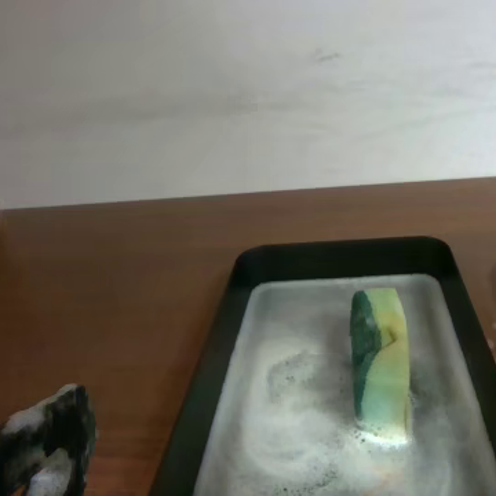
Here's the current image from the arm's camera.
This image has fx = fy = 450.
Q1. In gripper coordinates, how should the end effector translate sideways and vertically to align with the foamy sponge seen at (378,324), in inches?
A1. right by 1.6in; down by 4.1in

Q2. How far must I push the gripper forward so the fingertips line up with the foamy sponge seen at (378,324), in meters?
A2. roughly 0.177m

